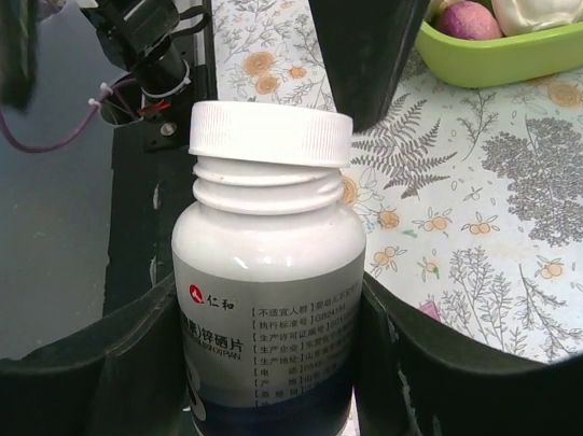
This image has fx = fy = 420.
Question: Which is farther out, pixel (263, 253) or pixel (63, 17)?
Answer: pixel (63, 17)

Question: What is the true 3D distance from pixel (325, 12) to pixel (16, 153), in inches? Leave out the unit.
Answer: 21.8

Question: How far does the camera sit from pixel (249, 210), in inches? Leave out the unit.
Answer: 3.6

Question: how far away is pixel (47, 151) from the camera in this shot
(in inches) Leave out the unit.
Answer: 20.9

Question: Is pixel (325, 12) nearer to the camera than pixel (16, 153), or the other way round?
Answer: pixel (325, 12)

